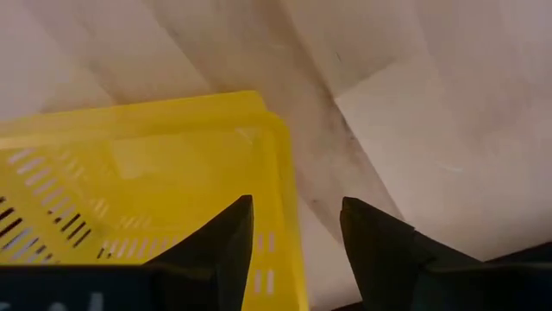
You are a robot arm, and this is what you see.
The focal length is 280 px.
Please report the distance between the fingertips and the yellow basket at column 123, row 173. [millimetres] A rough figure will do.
105
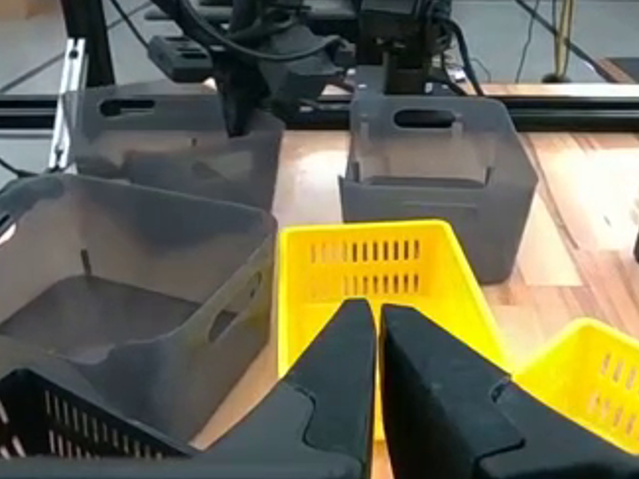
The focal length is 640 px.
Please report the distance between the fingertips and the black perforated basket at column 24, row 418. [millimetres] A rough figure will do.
269
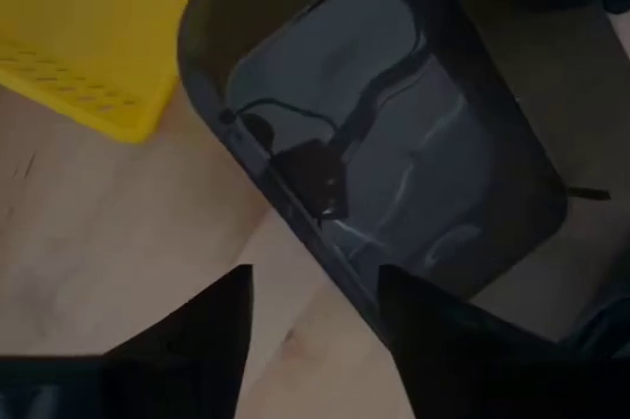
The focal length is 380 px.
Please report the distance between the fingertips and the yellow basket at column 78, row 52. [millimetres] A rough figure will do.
158
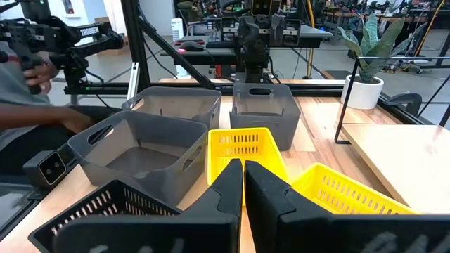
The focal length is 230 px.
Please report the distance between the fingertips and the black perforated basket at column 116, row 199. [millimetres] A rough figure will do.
268
